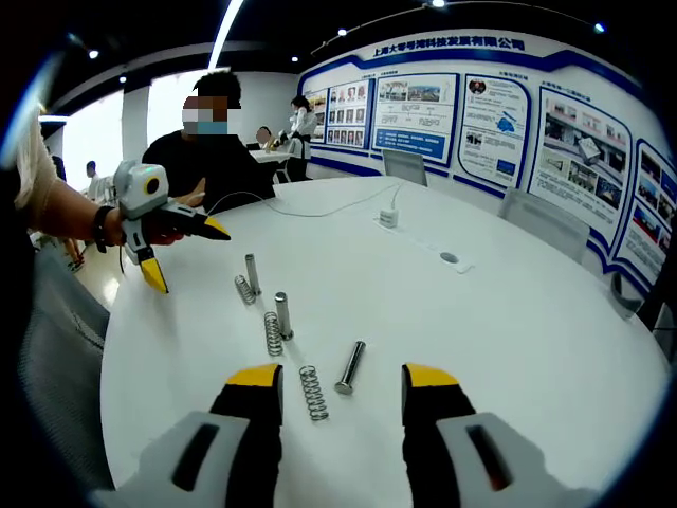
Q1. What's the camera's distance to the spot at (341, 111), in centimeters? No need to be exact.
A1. It's roughly 293 cm from the lens.

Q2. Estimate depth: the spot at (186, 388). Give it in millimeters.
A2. Close to 149 mm.

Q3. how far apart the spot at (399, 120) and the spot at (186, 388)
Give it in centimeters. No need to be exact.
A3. It comes to 284 cm.

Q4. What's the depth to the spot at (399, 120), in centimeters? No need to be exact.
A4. Approximately 219 cm.

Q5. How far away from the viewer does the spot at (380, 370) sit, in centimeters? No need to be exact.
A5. Close to 20 cm.

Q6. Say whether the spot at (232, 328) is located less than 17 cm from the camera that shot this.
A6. no

